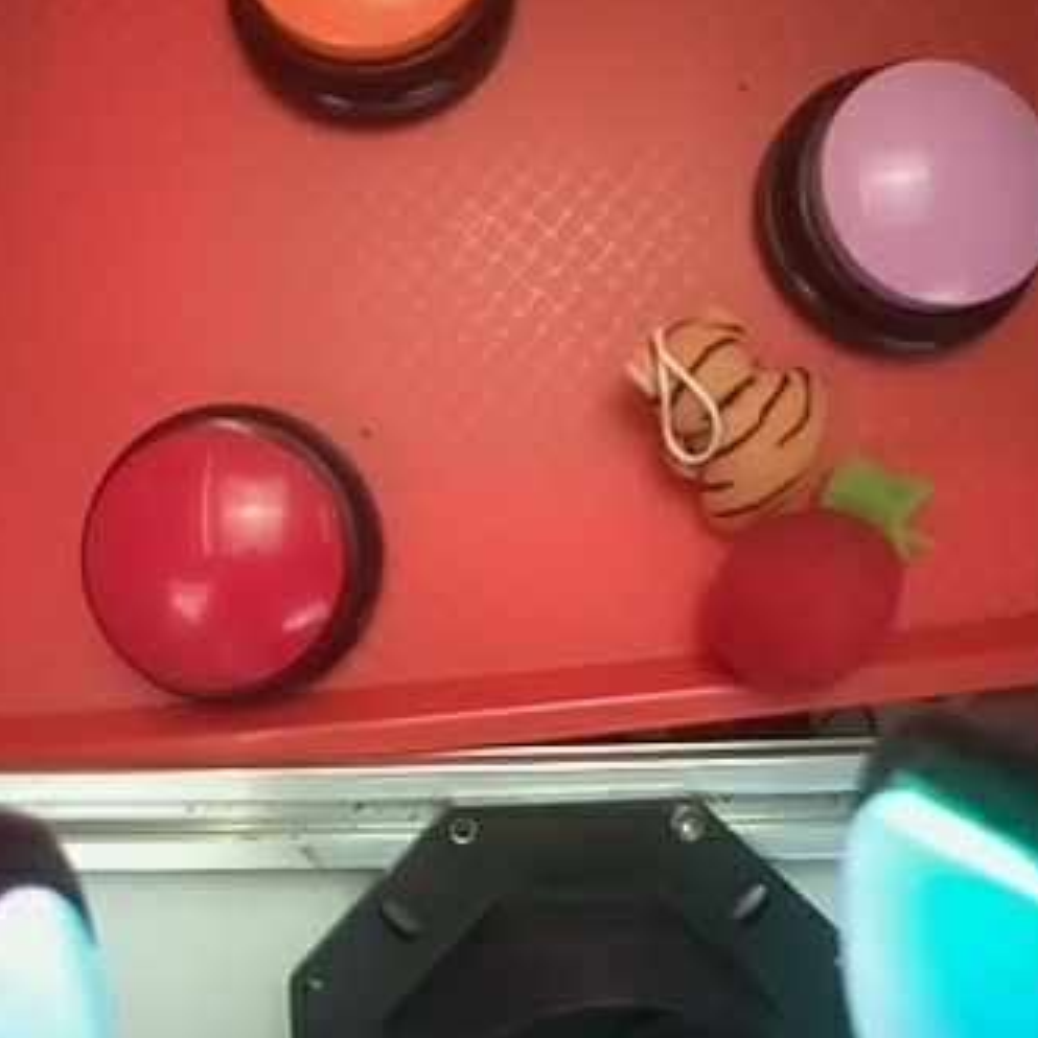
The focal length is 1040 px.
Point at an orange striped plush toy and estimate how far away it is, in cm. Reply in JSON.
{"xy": [729, 418], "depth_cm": 27.9}
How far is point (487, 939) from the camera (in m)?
0.252
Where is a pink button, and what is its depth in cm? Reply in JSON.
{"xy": [917, 199], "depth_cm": 28.2}
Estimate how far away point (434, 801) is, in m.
0.286
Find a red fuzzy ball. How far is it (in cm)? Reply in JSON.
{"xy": [794, 597], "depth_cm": 27.7}
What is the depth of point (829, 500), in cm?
30.0
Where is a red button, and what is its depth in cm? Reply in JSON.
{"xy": [227, 547], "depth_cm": 27.1}
